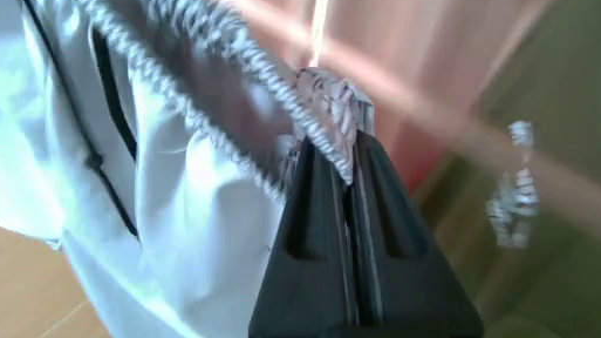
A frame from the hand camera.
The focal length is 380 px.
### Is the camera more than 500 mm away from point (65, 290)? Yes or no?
yes

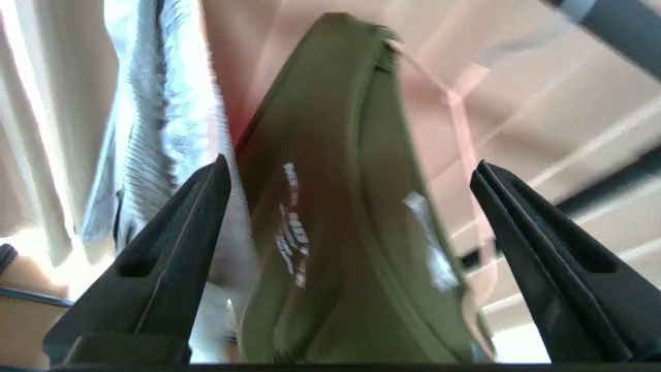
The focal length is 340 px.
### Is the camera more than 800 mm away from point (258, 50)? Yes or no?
no

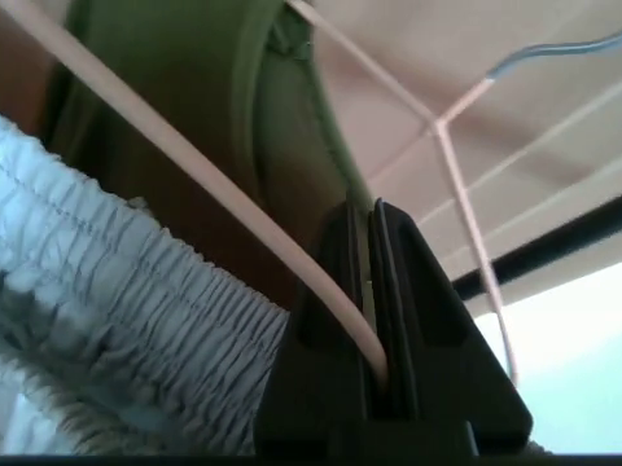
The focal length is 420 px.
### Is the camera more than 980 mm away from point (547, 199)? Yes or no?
no

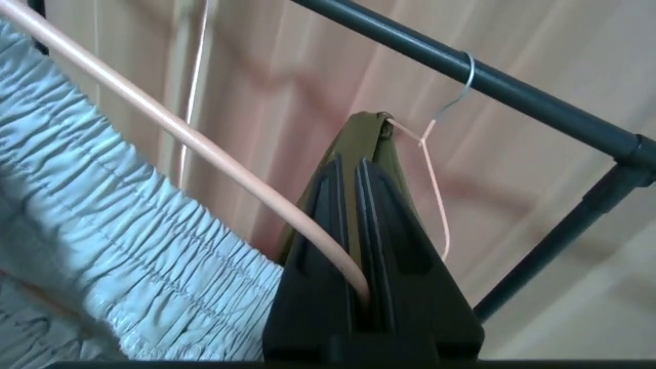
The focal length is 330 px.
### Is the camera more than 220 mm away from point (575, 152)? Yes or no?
yes

